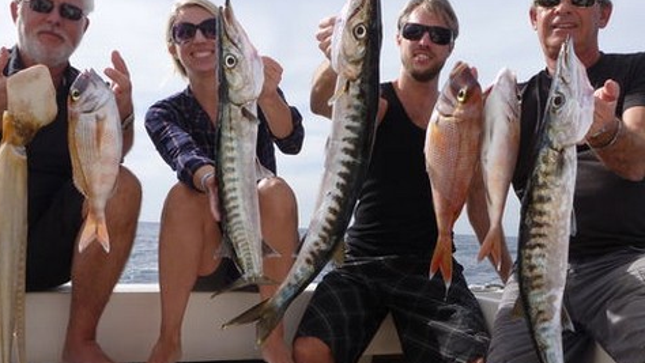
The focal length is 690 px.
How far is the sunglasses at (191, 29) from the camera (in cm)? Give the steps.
Endpoints: (170, 33), (216, 28)
Real size ≈ 13.3 cm
Size in the image = √((216 − 170)² + (33 − 28)²) = 46 px
Distance from the camera = focal length × real size / size in the image = 690 × 13.3 / 46 = 199.5 cm
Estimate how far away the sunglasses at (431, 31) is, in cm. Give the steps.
Endpoints: (400, 29), (455, 38)
Real size ≈ 15.8 cm
Size in the image = √((455 − 400)² + (38 − 29)²) = 56 px
Distance from the camera = focal length × real size / size in the image = 690 × 15.8 / 56 = 194.7 cm
